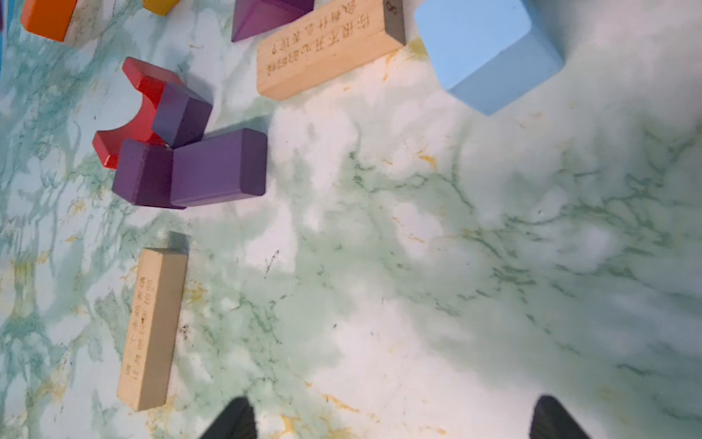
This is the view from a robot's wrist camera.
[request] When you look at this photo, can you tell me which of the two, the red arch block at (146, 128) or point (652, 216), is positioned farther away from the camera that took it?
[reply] The red arch block at (146, 128).
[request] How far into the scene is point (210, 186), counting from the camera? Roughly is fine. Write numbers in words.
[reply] Twenty-two centimetres.
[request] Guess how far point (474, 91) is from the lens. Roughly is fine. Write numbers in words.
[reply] Thirteen centimetres.
